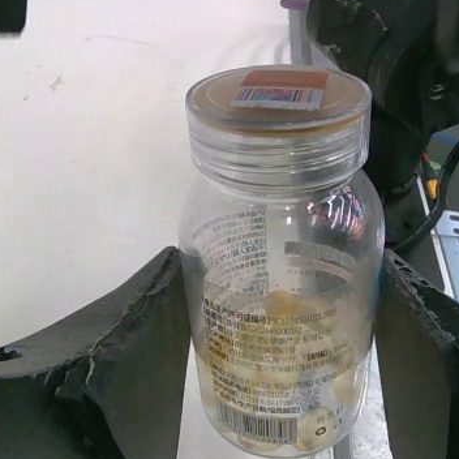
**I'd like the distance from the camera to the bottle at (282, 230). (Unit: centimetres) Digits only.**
10.4

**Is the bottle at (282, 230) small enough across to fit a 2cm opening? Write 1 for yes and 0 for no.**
0

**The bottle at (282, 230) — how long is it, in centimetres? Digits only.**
10.0

